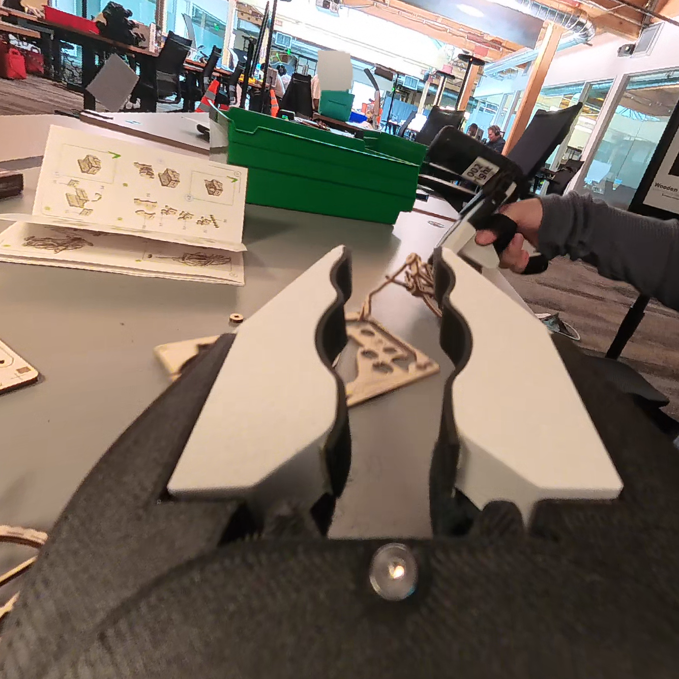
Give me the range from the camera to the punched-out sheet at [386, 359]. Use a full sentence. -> From the viewpoint of this photo, the punched-out sheet at [386, 359] is 29.8 cm away.
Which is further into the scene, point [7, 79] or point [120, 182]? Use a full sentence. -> Between point [7, 79] and point [120, 182], the greater distance from the camera belongs to point [7, 79].
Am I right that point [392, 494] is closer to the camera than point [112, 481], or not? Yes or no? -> no
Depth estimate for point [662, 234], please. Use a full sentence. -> Point [662, 234] appears at a camera distance of 37.8 cm.
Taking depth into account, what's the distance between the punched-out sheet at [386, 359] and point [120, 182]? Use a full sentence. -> A straight line from the punched-out sheet at [386, 359] to point [120, 182] would be 29.5 cm long.
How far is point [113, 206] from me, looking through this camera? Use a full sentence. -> The distance between the lens and point [113, 206] is 38.9 cm.
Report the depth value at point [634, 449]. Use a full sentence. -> The depth at point [634, 449] is 6.5 cm.
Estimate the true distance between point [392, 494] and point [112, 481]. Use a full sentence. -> Point [392, 494] and point [112, 481] sit about 15.1 cm from each other.
